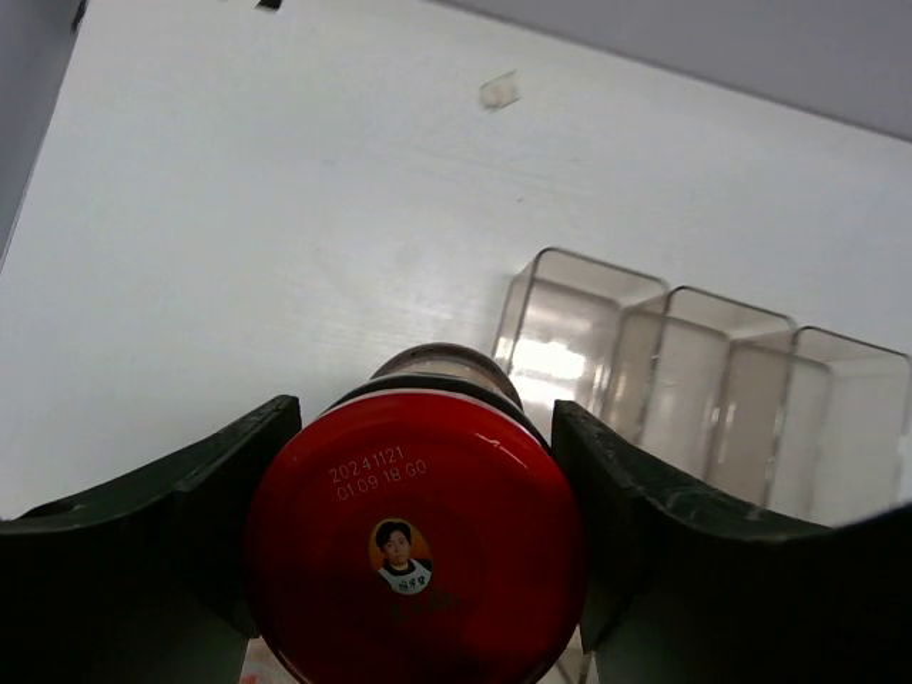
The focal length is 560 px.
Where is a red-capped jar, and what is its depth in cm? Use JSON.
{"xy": [416, 555], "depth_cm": 9.7}
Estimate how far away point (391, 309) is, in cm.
35.2
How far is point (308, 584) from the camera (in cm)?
9.8
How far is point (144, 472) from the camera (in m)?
0.093
